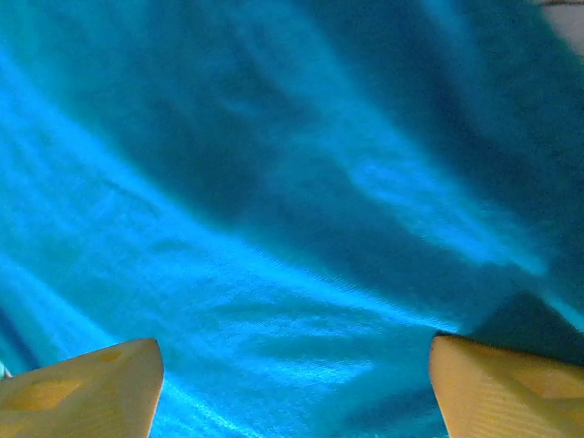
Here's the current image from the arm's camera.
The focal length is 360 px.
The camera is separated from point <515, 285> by 74 millimeters.
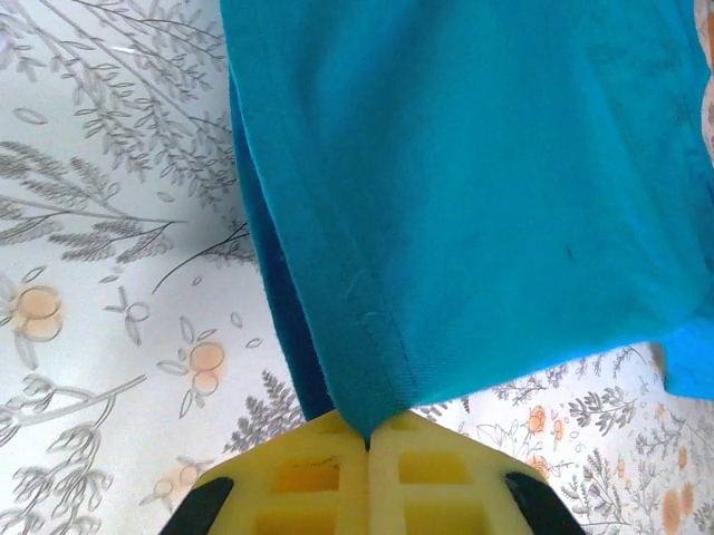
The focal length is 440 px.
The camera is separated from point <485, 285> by 246 millimeters.
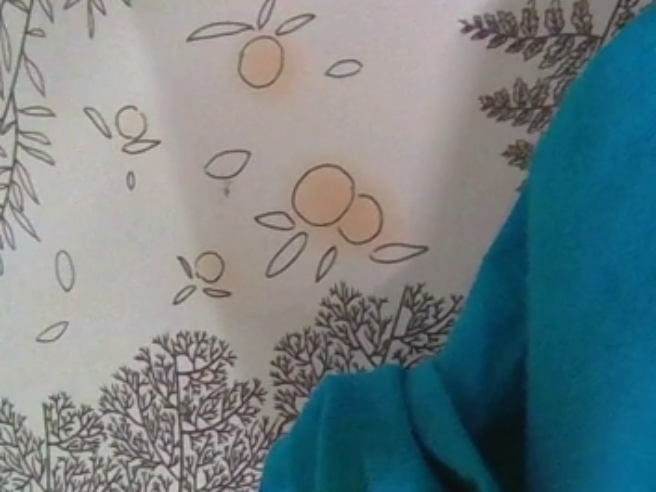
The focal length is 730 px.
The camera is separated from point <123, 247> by 136 millimeters.
